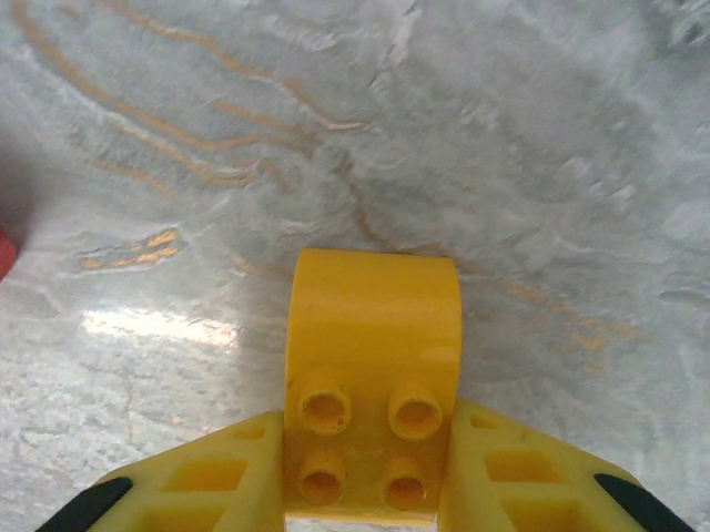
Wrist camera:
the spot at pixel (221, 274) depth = 3.7 inches
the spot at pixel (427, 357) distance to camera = 3.1 inches
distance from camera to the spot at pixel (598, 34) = 3.2 inches
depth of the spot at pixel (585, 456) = 2.6 inches
